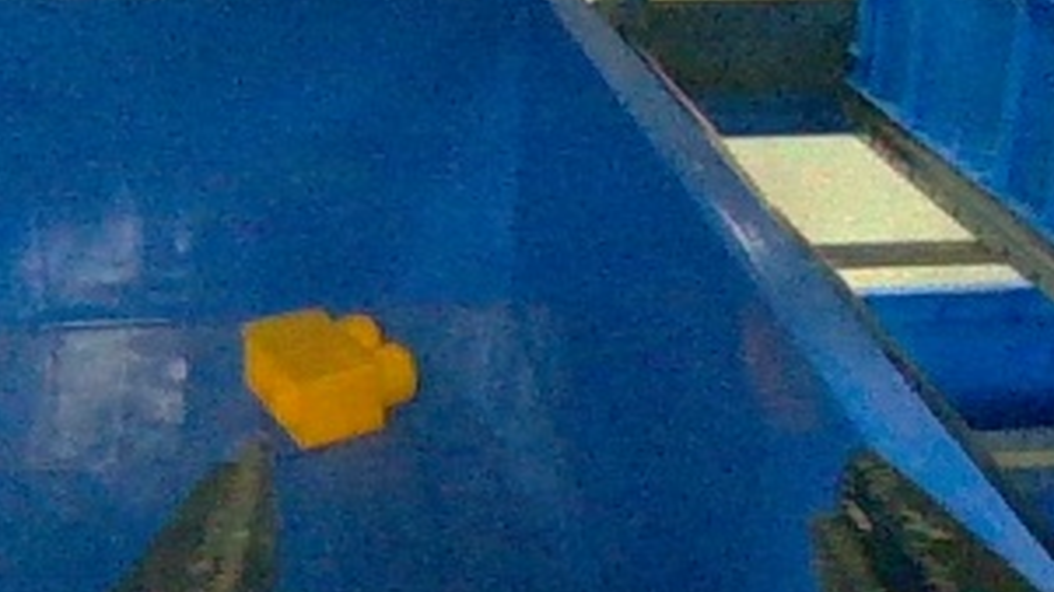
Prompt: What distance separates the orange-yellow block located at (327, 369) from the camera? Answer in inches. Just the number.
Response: 23.1

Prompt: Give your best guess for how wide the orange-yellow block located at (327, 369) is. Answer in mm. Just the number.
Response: 76

